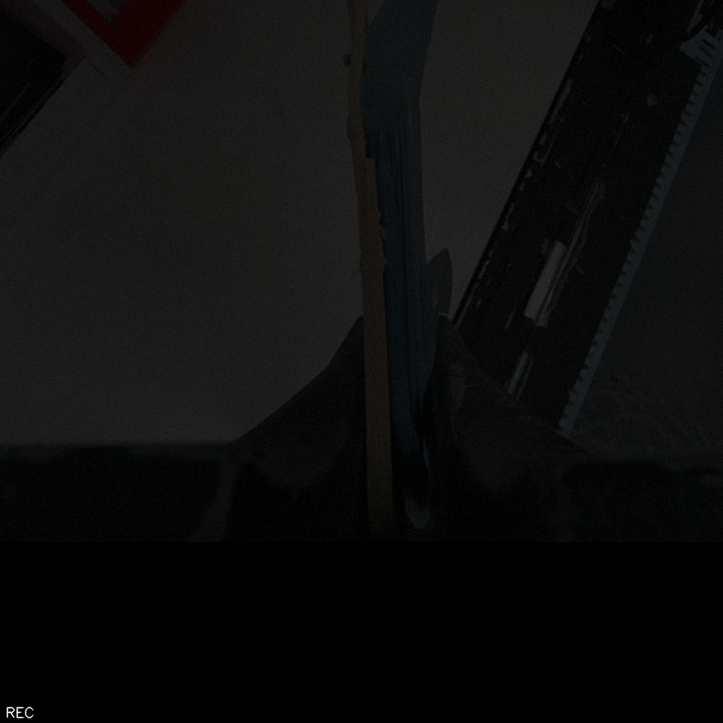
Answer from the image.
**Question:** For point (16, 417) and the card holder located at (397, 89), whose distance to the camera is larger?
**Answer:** point (16, 417)

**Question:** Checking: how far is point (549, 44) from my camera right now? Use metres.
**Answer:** approx. 0.518 m

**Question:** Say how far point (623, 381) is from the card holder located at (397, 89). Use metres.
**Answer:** approx. 0.479 m

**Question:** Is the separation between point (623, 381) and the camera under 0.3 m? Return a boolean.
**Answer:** false

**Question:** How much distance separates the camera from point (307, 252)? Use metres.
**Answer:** approx. 0.470 m

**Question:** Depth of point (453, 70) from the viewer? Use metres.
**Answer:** approx. 0.500 m

